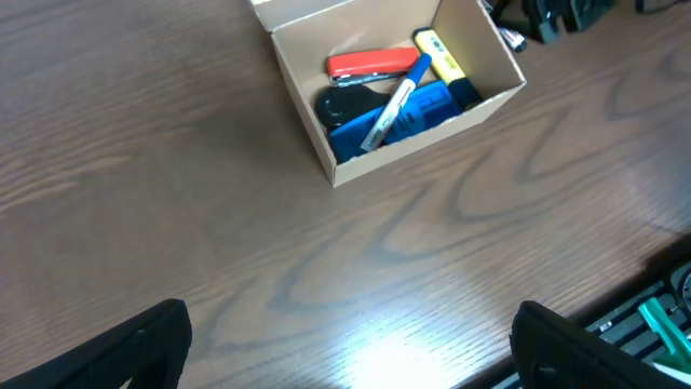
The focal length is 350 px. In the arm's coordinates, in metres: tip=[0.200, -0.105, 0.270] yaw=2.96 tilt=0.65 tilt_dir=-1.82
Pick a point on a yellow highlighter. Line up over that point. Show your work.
Yellow highlighter: pixel (445, 59)
Going straight down, the gripper lands at: (332, 278)
Offset right in the image ≈ 0.121 m
Offset up in the image ≈ 0.240 m
Image right, in the arm's axes = (cos(yaw), sin(yaw)) = (cos(2.96), sin(2.96)) = (-0.984, 0.181)
Image up, in the arm's axes = (-sin(yaw), cos(yaw)) = (-0.181, -0.984)
Move = offset right × image right + offset up × image up = 0.121 × (-0.984, 0.181) + 0.240 × (-0.181, -0.984) = (-0.163, -0.214) m
Goal = tip + move = (0.200, -0.105) + (-0.163, -0.214) = (0.037, -0.319) m
Length of the move = √((-0.163)² + (-0.214)²) = 0.269 m
Lined up before moving (within 0.02 m)? 0.269 ≥ 0.02, so no
